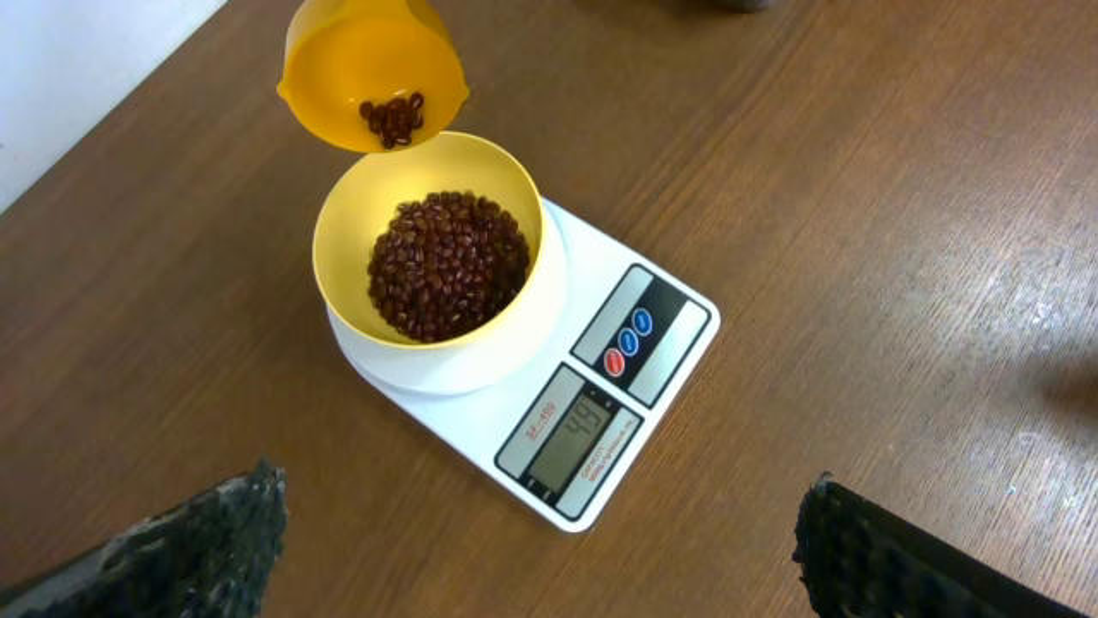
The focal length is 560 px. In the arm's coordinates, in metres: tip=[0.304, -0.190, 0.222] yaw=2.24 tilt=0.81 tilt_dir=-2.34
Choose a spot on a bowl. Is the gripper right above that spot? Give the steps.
Bowl: at (513, 335)
Going straight down, the gripper lands at: (599, 510)
Gap right in the image: about -0.044 m
Gap up in the image: about 0.090 m
Image right, in the arm's axes = (cos(yaw), sin(yaw)) = (cos(2.24), sin(2.24)) = (-0.620, 0.784)
Image up, in the arm's axes = (-sin(yaw), cos(yaw)) = (-0.784, -0.620)
Move = gap right * image right + gap up * image up = -0.044 * (-0.620, 0.784) + 0.090 * (-0.784, -0.620) = (-0.043, -0.090) m
Target = tip + move = (0.304, -0.190) + (-0.043, -0.090) = (0.261, -0.280) m
Length of the move = sqrt((-0.043)^2 + (-0.090)^2) = 0.100 m
Lined up (within 0.02 m)? 0.100 >= 0.02, so no
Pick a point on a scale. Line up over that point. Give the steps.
Scale: at (683, 371)
Going straight down, the gripper lands at: (599, 510)
Gap right in the image: about 0.049 m
Gap up in the image: about 0.075 m
Image right, in the arm's axes = (cos(yaw), sin(yaw)) = (cos(2.24), sin(2.24)) = (-0.620, 0.784)
Image up, in the arm's axes = (-sin(yaw), cos(yaw)) = (-0.784, -0.620)
Move = gap right * image right + gap up * image up = 0.049 * (-0.620, 0.784) + 0.075 * (-0.784, -0.620) = (-0.089, -0.008) m
Target = tip + move = (0.304, -0.190) + (-0.089, -0.008) = (0.215, -0.198) m
Length of the move = sqrt((-0.089)^2 + (-0.008)^2) = 0.089 m
Already lined up (within 0.02 m)? 0.089 >= 0.02, so no
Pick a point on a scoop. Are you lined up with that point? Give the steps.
Scoop: at (371, 78)
Going straight down, the gripper lands at: (599, 510)
Gap right in the image: about -0.073 m
Gap up in the image: about 0.147 m
Image right, in the arm's axes = (cos(yaw), sin(yaw)) = (cos(2.24), sin(2.24)) = (-0.620, 0.784)
Image up, in the arm's axes = (-sin(yaw), cos(yaw)) = (-0.784, -0.620)
Move = gap right * image right + gap up * image up = -0.073 * (-0.620, 0.784) + 0.147 * (-0.784, -0.620) = (-0.070, -0.148) m
Target = tip + move = (0.304, -0.190) + (-0.070, -0.148) = (0.234, -0.338) m
Length of the move = sqrt((-0.070)^2 + (-0.148)^2) = 0.164 m
Lined up (within 0.02 m)? 0.164 >= 0.02, so no
